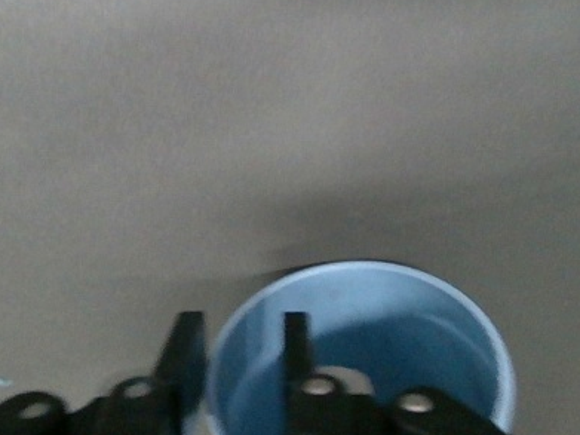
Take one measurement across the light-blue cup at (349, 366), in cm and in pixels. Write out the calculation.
Real size ~ 7.6 cm
Opposite edges: (206, 408), (493, 325)
Apparent size = sqrt((493 - 206)**2 + (408 - 325)**2) = 299 px
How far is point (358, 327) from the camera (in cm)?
17.9
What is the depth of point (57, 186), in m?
0.183
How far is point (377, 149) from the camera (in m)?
0.169
